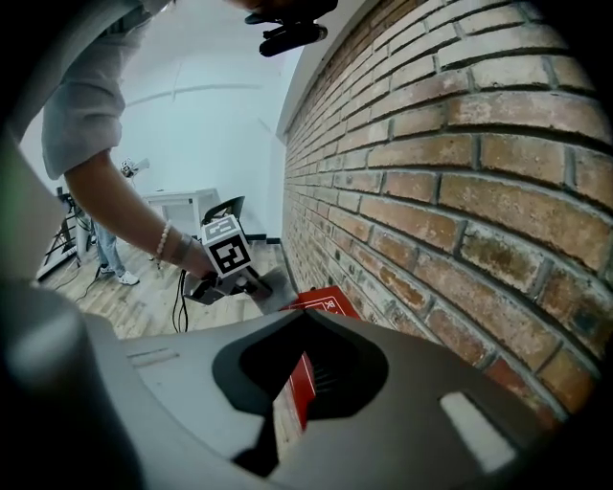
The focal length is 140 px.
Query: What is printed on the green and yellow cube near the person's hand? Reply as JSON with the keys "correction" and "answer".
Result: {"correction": "The cube is black and white, not green and yellow.", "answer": "Blocky square marker patterns"}
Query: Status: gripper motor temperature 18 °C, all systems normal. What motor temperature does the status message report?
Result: 18 °C
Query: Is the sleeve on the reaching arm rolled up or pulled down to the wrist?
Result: It is rolled up, leaving the forearm bare.
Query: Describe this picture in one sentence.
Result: Seen through a wide-angle camera above a gripper, a person's arm reaches down holding a device with a black-and-white marker cube, next to a brick wall in a room with a wooden floor.
Query: the spot at (283, 234) further than 80 cm from cam
Result: yes
Query: Please report the distance between the lens and the box located at (315, 304). In cm, please. Round it.
Result: 36 cm
